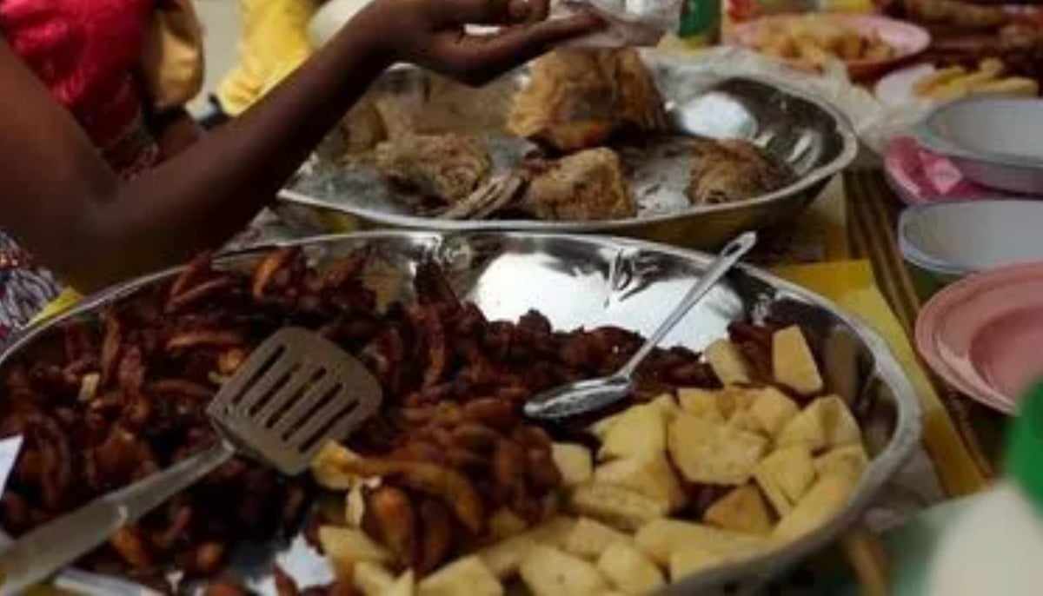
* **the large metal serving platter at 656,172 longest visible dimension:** 0.51 m
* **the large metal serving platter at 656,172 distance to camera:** 2.34 m
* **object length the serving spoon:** 0.19 m
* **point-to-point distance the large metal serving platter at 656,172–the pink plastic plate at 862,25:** 0.56 m
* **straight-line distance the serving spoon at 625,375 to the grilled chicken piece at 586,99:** 0.56 m
